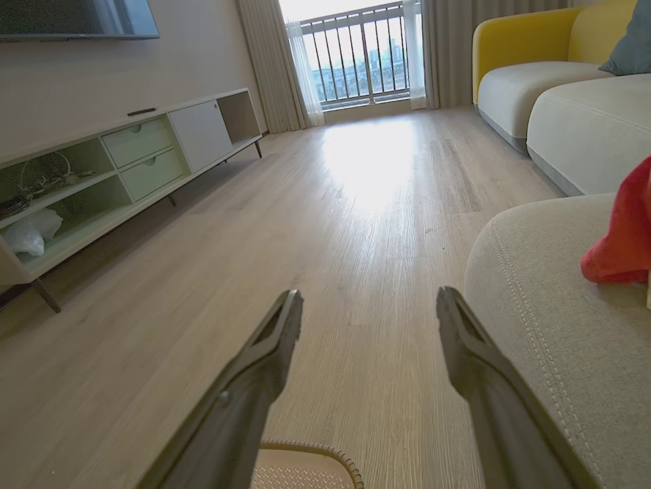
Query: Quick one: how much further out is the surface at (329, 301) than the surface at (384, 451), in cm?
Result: 39.6
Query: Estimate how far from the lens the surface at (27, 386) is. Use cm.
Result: 94.3
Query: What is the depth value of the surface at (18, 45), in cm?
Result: 146.2
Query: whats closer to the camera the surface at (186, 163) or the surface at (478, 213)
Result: surface at (478, 213)
